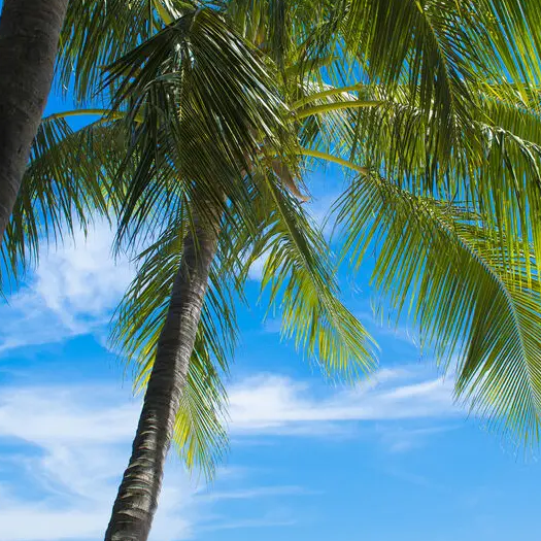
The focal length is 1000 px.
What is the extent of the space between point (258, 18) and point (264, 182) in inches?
55.9

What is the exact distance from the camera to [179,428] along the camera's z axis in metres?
10.1

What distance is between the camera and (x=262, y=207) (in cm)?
781

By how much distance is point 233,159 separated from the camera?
4943 mm

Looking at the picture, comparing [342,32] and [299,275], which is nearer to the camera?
[342,32]

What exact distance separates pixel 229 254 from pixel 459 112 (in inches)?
117

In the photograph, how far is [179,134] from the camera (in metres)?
4.64

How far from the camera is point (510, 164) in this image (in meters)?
6.30

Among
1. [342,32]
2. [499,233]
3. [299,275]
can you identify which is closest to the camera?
[342,32]

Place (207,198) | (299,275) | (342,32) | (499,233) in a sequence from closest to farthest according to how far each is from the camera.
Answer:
(207,198), (342,32), (499,233), (299,275)

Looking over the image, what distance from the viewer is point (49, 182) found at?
27.1ft

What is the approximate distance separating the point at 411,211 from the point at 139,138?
372 cm

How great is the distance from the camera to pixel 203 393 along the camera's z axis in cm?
976

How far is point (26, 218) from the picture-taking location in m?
8.16

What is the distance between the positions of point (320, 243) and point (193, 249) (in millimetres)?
2187

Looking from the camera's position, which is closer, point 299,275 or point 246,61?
point 246,61

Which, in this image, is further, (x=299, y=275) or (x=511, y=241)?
(x=299, y=275)

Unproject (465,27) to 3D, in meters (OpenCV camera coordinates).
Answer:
(1.07, -1.34, 5.44)

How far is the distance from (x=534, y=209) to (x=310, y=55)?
6.61ft

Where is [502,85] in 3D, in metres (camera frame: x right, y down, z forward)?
(1.62, -1.30, 6.90)

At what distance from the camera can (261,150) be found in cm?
559

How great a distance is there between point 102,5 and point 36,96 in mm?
2856

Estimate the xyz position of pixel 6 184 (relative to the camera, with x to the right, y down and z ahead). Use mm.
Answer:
(-943, -308, 3638)
